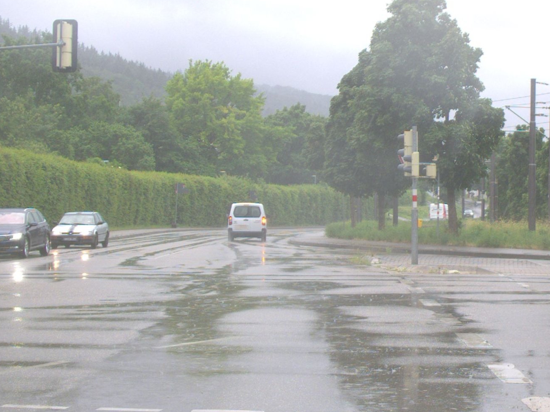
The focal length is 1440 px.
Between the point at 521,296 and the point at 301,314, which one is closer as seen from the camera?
the point at 301,314

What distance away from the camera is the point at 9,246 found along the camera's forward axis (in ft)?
137

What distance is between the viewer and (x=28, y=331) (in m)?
16.5

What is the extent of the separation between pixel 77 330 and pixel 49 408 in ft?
20.5

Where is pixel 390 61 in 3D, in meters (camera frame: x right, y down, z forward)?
(4.28, -5.32, 53.28)

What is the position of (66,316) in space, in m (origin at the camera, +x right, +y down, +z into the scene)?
(-2.74, 1.45, 18.95)

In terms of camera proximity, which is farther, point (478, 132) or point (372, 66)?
point (372, 66)

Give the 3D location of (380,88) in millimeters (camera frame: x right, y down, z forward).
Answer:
(3908, -4310, 52992)

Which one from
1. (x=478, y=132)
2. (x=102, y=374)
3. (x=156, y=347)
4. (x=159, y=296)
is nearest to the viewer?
(x=102, y=374)

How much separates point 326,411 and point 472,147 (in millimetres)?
42046

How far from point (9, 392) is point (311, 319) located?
774 cm

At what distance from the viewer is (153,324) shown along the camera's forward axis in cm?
1756

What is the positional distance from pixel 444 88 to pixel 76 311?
34.8 metres

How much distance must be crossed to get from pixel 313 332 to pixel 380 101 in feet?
121

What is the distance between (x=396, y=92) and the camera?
5277cm

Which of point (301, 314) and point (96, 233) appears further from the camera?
point (96, 233)

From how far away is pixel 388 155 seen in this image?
2129 inches

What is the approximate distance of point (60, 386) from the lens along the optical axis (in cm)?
1179

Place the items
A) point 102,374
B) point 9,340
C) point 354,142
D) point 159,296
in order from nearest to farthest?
point 102,374 → point 9,340 → point 159,296 → point 354,142

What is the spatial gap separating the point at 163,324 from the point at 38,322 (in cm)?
155

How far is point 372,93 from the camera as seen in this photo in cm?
5330

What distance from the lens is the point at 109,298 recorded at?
22.3m

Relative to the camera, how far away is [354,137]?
6364cm
